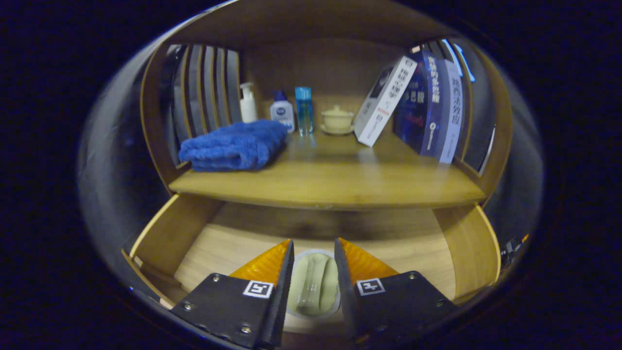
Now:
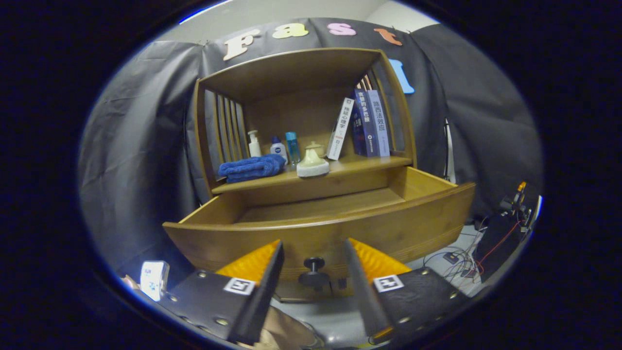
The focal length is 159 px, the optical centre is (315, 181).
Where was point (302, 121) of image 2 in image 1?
[324, 74]
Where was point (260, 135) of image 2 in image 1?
[258, 88]
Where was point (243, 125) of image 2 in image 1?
[237, 75]
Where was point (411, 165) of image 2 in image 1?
[481, 204]
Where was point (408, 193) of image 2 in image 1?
[453, 236]
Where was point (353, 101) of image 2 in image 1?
[415, 64]
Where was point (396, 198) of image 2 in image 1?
[434, 232]
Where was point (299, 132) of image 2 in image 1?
[316, 89]
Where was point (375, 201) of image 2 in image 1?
[407, 233]
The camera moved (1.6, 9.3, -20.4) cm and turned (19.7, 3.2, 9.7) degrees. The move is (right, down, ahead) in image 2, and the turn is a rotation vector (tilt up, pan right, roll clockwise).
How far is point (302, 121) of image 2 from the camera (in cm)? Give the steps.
Same point in image 1: (324, 74)
Lens distortion: too large to triangulate
Estimated depth ≈ 65.1 cm
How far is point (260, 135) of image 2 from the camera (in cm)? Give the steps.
Same point in image 1: (258, 88)
Lens distortion: too large to triangulate
Estimated depth ≈ 66.3 cm
